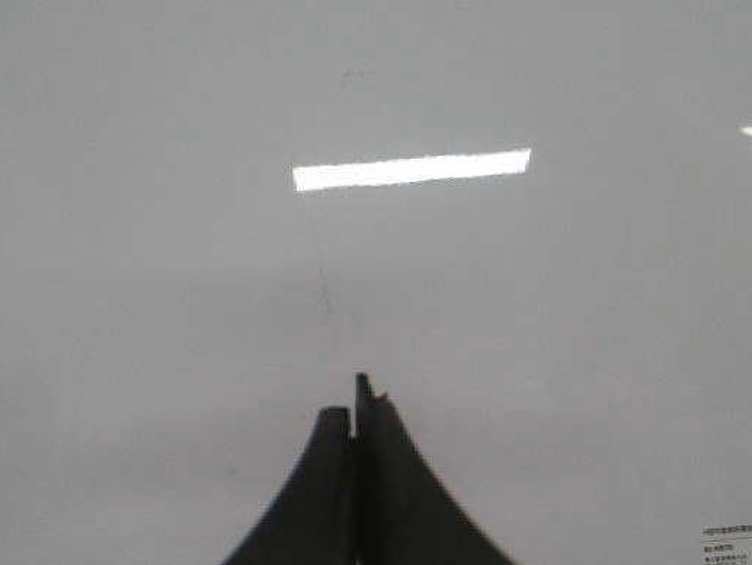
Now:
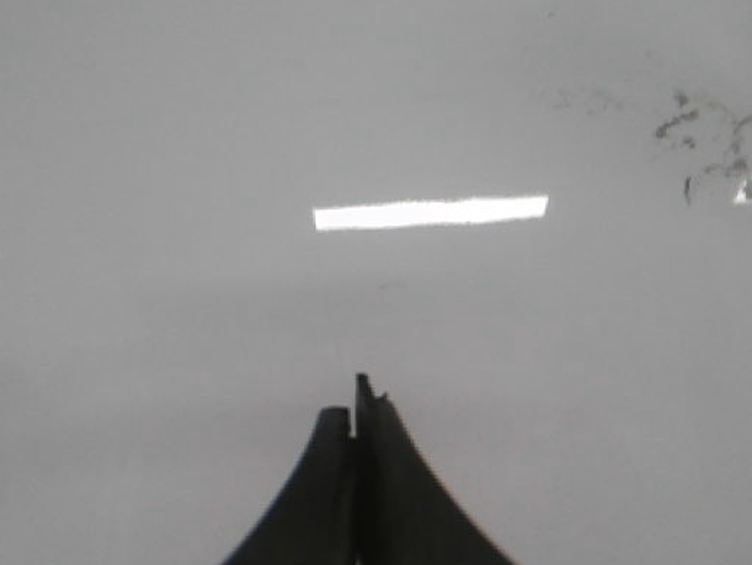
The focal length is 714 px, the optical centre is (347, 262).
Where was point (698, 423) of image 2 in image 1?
[724, 223]
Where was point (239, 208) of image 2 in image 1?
out of view
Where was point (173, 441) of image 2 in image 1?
[101, 274]
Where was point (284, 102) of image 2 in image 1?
out of view
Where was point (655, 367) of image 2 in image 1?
[672, 160]
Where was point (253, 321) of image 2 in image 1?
[192, 127]
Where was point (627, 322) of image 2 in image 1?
[639, 108]
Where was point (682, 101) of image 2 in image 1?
out of view
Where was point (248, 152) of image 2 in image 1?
out of view
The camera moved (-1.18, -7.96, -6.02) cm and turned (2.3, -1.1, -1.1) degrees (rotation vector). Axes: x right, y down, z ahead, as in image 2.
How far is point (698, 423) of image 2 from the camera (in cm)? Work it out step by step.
In image 1: (724, 223)
Lens distortion: small
Corrected for the turn = (724, 223) rotated by (-2.3, 1.1, 1.1) degrees = (742, 259)
Disparity in y = 259 - 423 = -164 px
Pixels from centre = 259 - 262 = -3 px
Depth = (focal length * move down - pixels from centre * move ahead) / disparity = (714 * (-7.96) - (-3) * (-6.02)) / (-164) = (-5683.44 - 18.06) / (-164) = -5701.5 / (-164) = 34.8 cm
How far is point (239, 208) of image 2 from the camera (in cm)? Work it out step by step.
In image 1: out of view, so can't triangulate
Estimated depth ~ 38.4 cm
